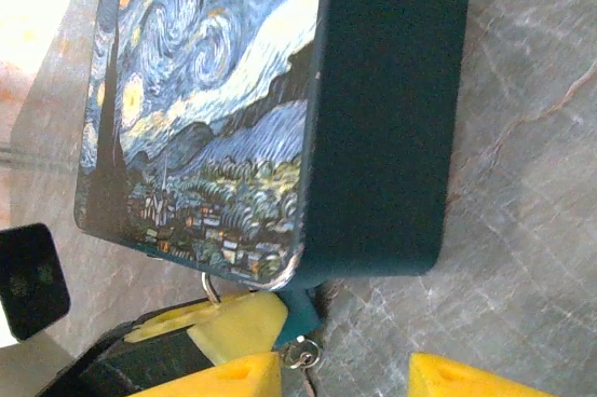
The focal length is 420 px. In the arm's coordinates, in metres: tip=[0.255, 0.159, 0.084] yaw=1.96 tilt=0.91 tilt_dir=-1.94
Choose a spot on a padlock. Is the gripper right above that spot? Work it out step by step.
Padlock: at (299, 312)
Spot straight below the gripper: (487, 333)
Error right in the image ≈ -0.080 m
Error up in the image ≈ 0.003 m
Image right, in the arm's axes = (cos(yaw), sin(yaw)) = (cos(1.96), sin(1.96)) = (-0.379, 0.925)
Image up, in the arm's axes = (-sin(yaw), cos(yaw)) = (-0.925, -0.379)
Move = error right × image right + error up × image up = -0.080 × (-0.379, 0.925) + 0.003 × (-0.925, -0.379) = (0.028, -0.075) m
New position = tip + move = (0.255, 0.159) + (0.028, -0.075) = (0.283, 0.084) m
Distance to move = √(0.028² + (-0.075)²) = 0.080 m
Lined up (within 0.02 m)? 0.080 ≥ 0.02, so no
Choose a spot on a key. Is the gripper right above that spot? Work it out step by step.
Key: at (303, 363)
Spot straight below the gripper: (487, 333)
Error right in the image ≈ -0.089 m
Error up in the image ≈ -0.023 m
Image right, in the arm's axes = (cos(yaw), sin(yaw)) = (cos(1.96), sin(1.96)) = (-0.379, 0.925)
Image up, in the arm's axes = (-sin(yaw), cos(yaw)) = (-0.925, -0.379)
Move = error right × image right + error up × image up = -0.089 × (-0.379, 0.925) + (-0.023) × (-0.925, -0.379) = (0.055, -0.074) m
New position = tip + move = (0.255, 0.159) + (0.055, -0.074) = (0.310, 0.085) m
Distance to move = √(0.055² + (-0.074)²) = 0.092 m
Lined up (within 0.02 m)? 0.092 ≥ 0.02, so no
